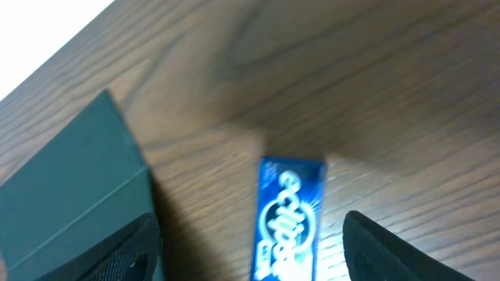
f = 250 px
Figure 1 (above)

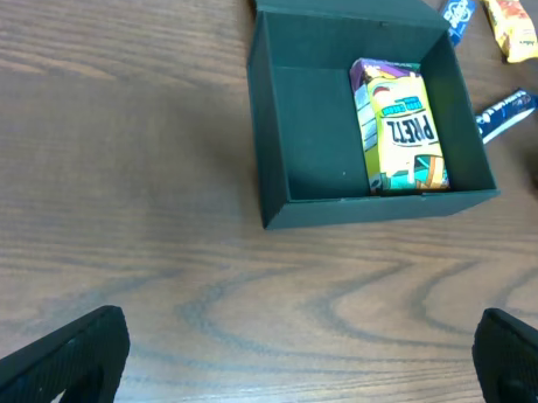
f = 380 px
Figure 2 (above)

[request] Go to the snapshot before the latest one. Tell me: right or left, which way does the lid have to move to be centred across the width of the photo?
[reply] right
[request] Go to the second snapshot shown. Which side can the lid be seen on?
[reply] right
